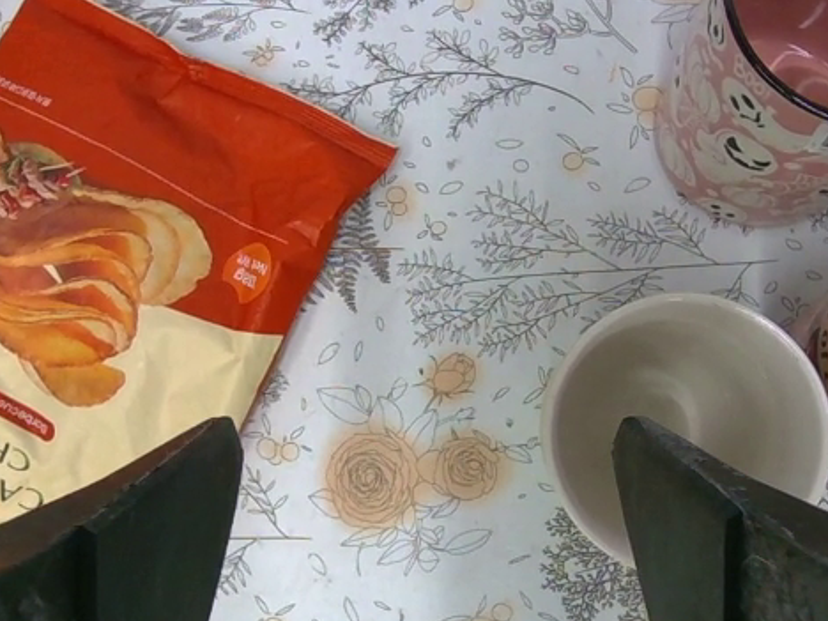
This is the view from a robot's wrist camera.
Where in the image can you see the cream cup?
(685, 409)
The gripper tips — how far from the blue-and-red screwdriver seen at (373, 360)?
This image doesn't seem to have a blue-and-red screwdriver in it.
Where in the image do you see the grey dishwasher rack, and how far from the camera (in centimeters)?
I can't find the grey dishwasher rack in this picture.
